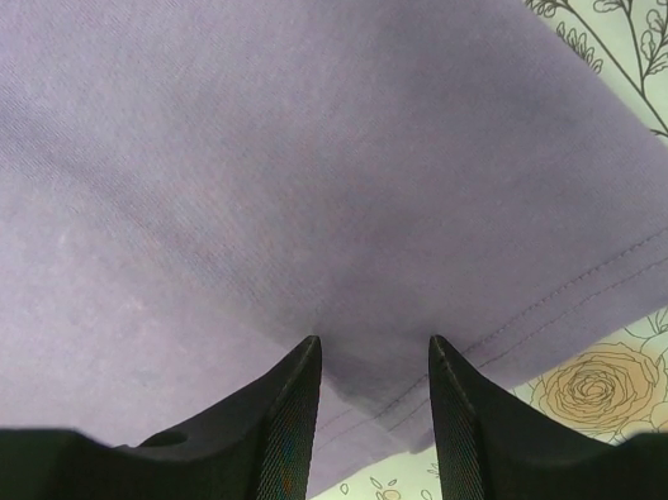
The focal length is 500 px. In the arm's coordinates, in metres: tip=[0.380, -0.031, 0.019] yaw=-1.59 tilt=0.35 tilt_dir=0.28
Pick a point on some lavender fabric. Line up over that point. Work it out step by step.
Lavender fabric: pixel (232, 165)
Going straight down, the gripper lands at: (375, 334)
Offset right in the image: about -0.038 m
Offset up in the image: about 0.052 m
Image right, in the arm's axes = (cos(yaw), sin(yaw)) = (cos(-1.59), sin(-1.59)) = (-0.019, -1.000)
Image up, in the arm's axes = (-sin(yaw), cos(yaw)) = (1.000, -0.019)
Move = offset right * image right + offset up * image up = -0.038 * (-0.019, -1.000) + 0.052 * (1.000, -0.019) = (0.053, 0.037) m
New position = tip + move = (0.380, -0.031) + (0.053, 0.037) = (0.433, 0.006) m
Distance to move = sqrt(0.053^2 + 0.037^2) = 0.065 m
Lined up before moving (within 0.02 m)? 0.065 >= 0.02, so no
